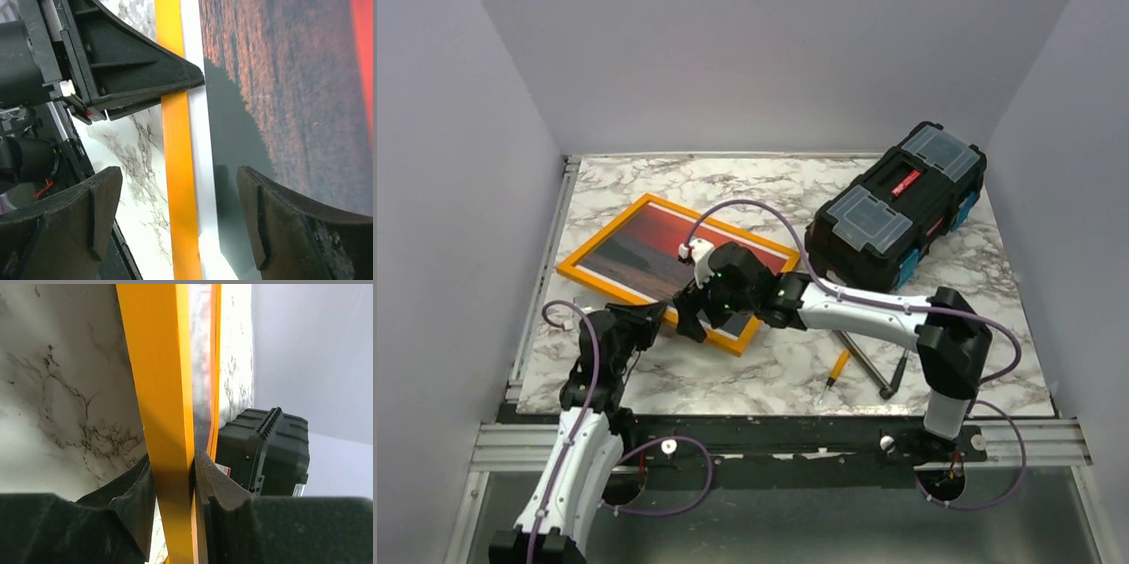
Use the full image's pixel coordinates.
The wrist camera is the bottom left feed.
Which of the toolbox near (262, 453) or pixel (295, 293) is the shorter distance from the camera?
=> toolbox near (262, 453)
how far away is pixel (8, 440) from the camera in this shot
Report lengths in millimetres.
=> 146
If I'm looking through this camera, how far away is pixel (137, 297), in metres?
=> 0.075
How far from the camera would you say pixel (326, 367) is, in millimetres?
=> 685
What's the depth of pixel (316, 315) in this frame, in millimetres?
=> 568
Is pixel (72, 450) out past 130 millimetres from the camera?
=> Yep.
